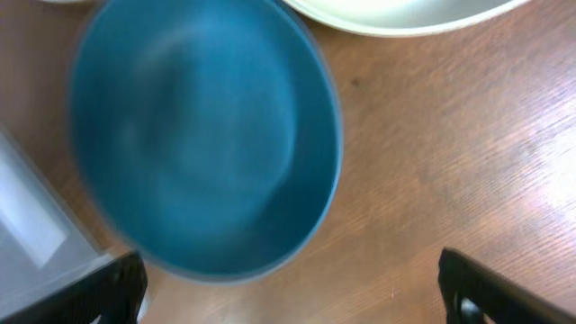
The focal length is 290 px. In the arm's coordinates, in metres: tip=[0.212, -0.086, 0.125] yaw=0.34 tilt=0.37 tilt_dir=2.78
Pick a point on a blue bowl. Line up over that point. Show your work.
Blue bowl: pixel (204, 115)
Spot straight below the gripper: (332, 182)
Offset right in the picture ≈ -0.102 m
Offset up in the picture ≈ 0.044 m
Picture right, in the arm's axes = (cos(yaw), sin(yaw)) = (cos(0.34), sin(0.34)) = (0.943, 0.333)
Picture up, in the arm's axes = (-sin(yaw), cos(yaw)) = (-0.333, 0.943)
Move = offset right × picture right + offset up × picture up = -0.102 × (0.943, 0.333) + 0.044 × (-0.333, 0.943) = (-0.111, 0.008) m
Goal = tip + move = (0.212, -0.086) + (-0.111, 0.008) = (0.101, -0.078) m
Distance to move = √((-0.111)² + 0.008²) = 0.111 m
Lined up before the move (within 0.02 m)? 0.111 ≥ 0.02, so no
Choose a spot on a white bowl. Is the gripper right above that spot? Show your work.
White bowl: pixel (389, 18)
Spot straight below the gripper: (332, 182)
Offset right in the picture ≈ 0.031 m
Offset up in the picture ≈ 0.105 m
Picture right, in the arm's axes = (cos(yaw), sin(yaw)) = (cos(0.34), sin(0.34)) = (0.943, 0.333)
Picture up, in the arm's axes = (-sin(yaw), cos(yaw)) = (-0.333, 0.943)
Move = offset right × picture right + offset up × picture up = 0.031 × (0.943, 0.333) + 0.105 × (-0.333, 0.943) = (-0.006, 0.109) m
Goal = tip + move = (0.212, -0.086) + (-0.006, 0.109) = (0.206, 0.023) m
Distance to move = √((-0.006)² + 0.109²) = 0.109 m
Lined up (within 0.02 m)? 0.109 ≥ 0.02, so no
